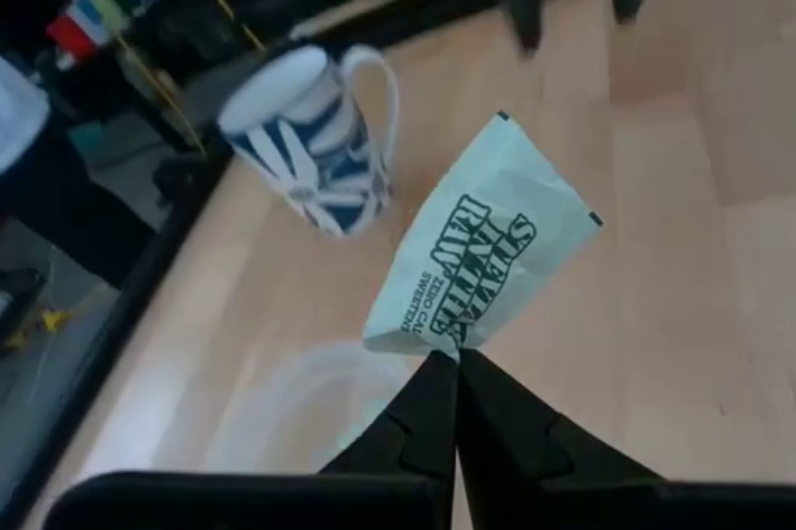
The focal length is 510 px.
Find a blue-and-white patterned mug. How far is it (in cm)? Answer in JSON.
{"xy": [291, 122], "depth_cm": 28.0}
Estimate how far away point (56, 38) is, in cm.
228.9
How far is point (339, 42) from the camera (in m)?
0.549
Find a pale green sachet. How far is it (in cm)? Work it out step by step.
Location: (506, 220)
Edges: (379, 350), (552, 166)
Apparent size = √((552 − 379)² + (350 − 166)²) = 253 px
Actual size ≈ 5.3 cm
Distance from the camera = focal length × actual size ÷ apparent size = 510 × 5.3 ÷ 253 = 10.7 cm
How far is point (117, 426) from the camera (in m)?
0.353
